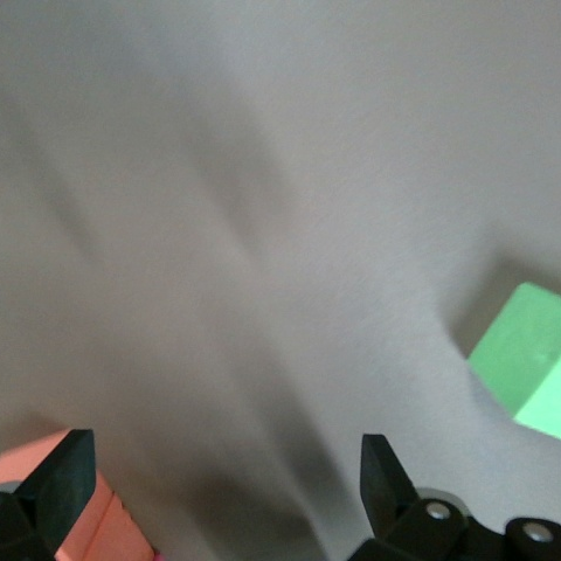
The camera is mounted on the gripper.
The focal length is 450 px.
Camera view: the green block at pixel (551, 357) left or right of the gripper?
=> right
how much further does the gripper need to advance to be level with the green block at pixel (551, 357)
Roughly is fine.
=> around 6 cm
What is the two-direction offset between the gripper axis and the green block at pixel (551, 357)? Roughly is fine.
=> right by 15 cm, up by 2 cm
